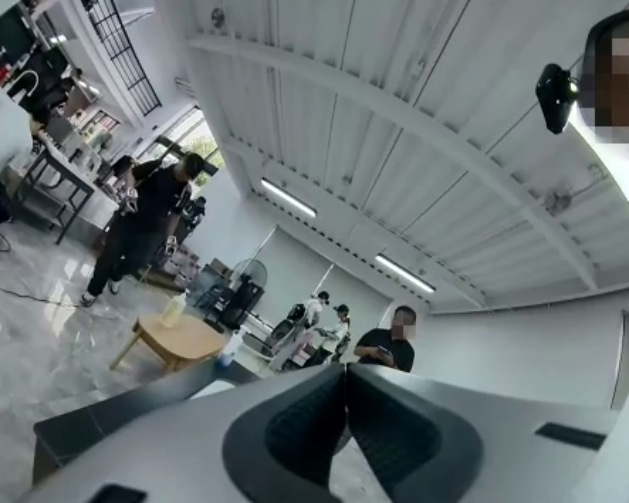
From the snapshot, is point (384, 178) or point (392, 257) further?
point (392, 257)

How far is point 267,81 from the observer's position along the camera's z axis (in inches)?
85.44

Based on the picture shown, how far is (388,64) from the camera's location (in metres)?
1.337

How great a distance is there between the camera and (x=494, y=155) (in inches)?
53.23

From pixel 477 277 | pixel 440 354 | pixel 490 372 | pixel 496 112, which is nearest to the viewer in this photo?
pixel 496 112

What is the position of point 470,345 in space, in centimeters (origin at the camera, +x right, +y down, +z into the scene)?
(260.8, 160.7, 285.6)

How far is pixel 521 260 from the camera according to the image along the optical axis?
194.6 centimetres

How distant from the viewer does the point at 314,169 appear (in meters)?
3.168

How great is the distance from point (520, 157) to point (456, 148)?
560 mm

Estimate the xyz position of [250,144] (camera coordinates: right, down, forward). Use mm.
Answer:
(-1159, -1898, 3573)

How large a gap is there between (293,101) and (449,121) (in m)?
1.733

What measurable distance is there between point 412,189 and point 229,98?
2.977 metres

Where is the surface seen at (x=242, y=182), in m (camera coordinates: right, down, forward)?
(-1.694, -1.595, 4.811)

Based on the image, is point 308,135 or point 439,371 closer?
point 308,135

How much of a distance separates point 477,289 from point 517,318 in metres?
0.847

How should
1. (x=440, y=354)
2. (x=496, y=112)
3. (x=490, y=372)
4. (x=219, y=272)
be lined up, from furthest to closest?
(x=219, y=272) > (x=440, y=354) > (x=490, y=372) > (x=496, y=112)

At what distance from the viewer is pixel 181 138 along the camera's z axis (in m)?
6.456

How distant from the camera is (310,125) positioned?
8.013 feet

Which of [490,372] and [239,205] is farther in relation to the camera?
[239,205]

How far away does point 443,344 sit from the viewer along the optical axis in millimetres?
3505

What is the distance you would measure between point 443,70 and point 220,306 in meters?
5.034

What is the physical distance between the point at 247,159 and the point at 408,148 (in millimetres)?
2848

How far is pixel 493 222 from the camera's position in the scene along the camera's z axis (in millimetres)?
1883
